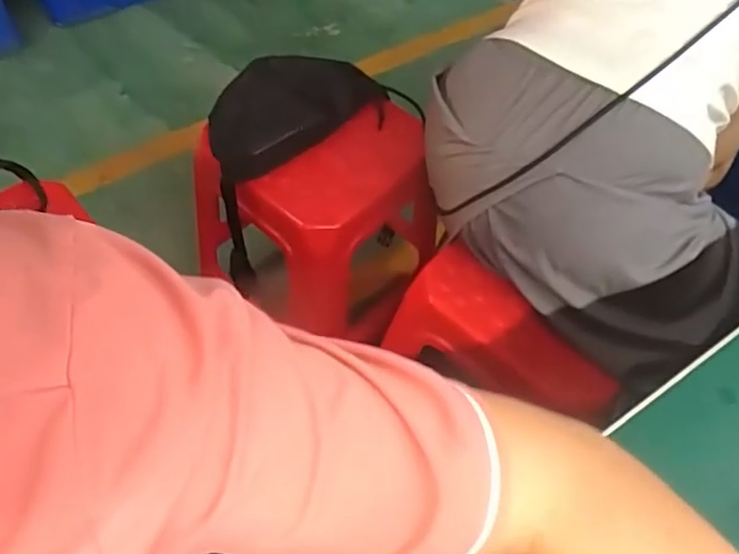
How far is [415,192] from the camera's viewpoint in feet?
3.053

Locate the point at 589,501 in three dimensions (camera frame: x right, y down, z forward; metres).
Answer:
(0.075, 0.077, 0.213)

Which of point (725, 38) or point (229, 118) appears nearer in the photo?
point (725, 38)

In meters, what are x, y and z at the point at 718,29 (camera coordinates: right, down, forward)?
(0.352, -0.250, 0.624)

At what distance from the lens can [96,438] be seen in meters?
0.162

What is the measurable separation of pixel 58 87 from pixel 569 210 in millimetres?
1484

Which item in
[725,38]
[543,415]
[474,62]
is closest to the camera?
[543,415]

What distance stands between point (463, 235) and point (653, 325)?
0.778 feet

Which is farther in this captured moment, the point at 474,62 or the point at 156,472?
the point at 474,62

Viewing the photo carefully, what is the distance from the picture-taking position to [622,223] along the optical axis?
641mm

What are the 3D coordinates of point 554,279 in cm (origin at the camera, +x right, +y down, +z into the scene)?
(20.6, 0.2, 68.9)

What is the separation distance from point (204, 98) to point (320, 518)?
1.499 metres

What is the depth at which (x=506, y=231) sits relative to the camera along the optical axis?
2.278 ft

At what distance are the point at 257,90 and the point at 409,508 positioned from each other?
2.460 feet

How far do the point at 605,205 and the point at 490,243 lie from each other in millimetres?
139

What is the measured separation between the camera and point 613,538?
205mm

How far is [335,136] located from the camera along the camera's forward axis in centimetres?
89.6

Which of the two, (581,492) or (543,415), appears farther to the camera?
(543,415)

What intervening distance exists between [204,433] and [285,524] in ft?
0.146

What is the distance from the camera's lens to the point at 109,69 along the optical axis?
5.484 feet

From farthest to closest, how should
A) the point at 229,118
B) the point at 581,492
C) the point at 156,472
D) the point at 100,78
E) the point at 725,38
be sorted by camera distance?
the point at 100,78 → the point at 229,118 → the point at 725,38 → the point at 581,492 → the point at 156,472

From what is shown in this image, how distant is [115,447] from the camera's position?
6.50 inches

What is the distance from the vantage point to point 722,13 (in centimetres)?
62.9
